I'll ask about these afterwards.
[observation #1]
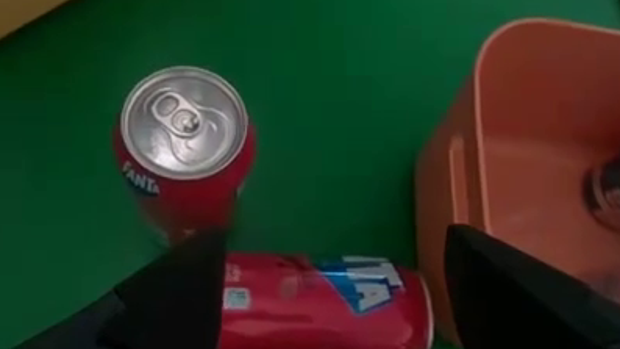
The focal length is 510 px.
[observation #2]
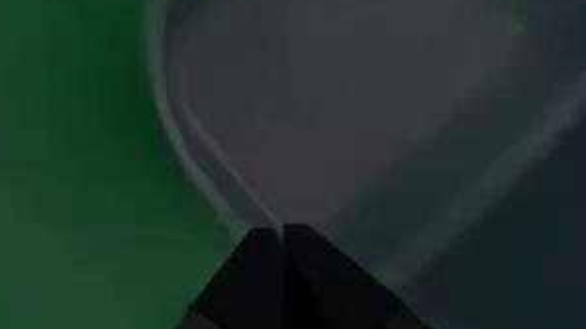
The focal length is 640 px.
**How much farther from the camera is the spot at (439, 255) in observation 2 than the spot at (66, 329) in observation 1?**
23.9 centimetres

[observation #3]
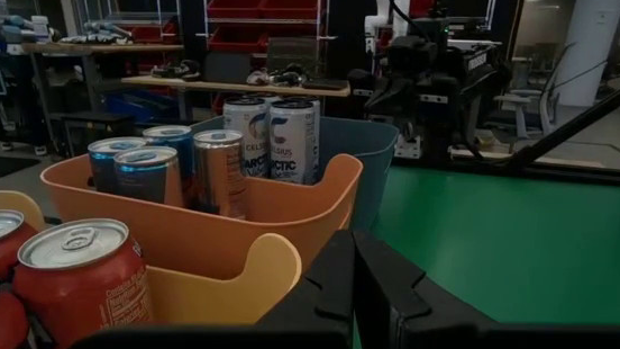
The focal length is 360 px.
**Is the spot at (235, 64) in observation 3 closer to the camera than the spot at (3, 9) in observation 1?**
nope

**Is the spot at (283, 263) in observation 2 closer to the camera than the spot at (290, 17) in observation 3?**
yep

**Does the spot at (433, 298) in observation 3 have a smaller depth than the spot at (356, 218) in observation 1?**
yep

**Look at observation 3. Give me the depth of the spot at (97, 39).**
~352.1 centimetres

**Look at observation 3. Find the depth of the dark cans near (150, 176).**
~30.8 centimetres

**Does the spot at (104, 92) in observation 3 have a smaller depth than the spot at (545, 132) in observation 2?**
nope

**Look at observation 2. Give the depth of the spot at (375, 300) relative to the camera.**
~7.8 centimetres

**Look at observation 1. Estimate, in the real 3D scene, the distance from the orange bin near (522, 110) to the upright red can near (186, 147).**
~24.6 centimetres

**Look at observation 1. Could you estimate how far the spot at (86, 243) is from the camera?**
~30.5 centimetres

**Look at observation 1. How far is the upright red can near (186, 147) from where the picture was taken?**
~21.6 centimetres

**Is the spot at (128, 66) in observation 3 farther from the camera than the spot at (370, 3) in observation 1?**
yep

